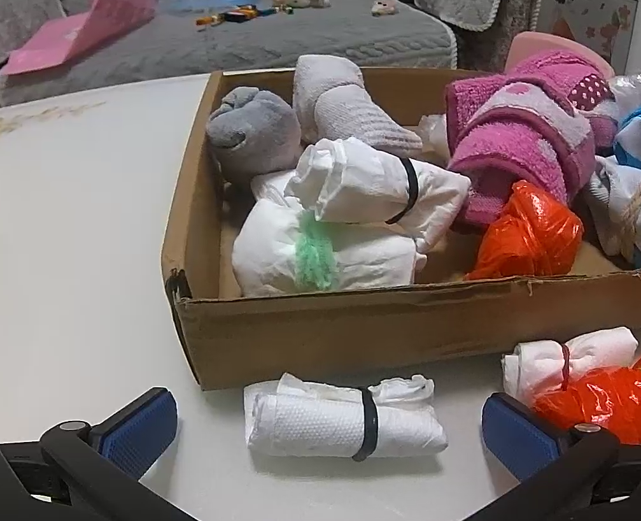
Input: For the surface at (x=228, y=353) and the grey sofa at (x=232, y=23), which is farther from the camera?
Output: the grey sofa at (x=232, y=23)
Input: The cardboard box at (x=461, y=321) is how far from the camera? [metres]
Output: roughly 0.142 metres
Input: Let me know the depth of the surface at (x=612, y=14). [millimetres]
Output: roughly 1160 millimetres
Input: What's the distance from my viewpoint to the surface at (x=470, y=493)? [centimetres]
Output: roughly 12.9 centimetres
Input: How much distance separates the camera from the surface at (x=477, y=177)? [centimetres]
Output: roughly 18.9 centimetres
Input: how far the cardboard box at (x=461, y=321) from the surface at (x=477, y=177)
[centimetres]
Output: roughly 7.4 centimetres
